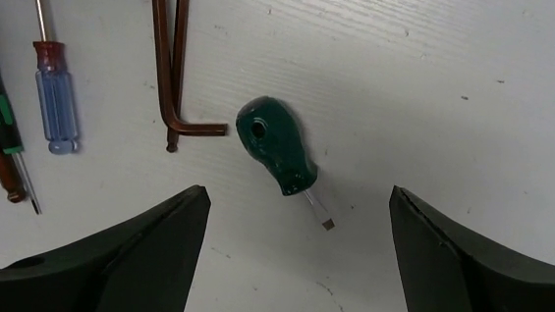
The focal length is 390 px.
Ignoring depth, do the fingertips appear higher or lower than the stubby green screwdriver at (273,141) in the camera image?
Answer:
lower
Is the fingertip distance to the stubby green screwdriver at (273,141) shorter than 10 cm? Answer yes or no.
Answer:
yes
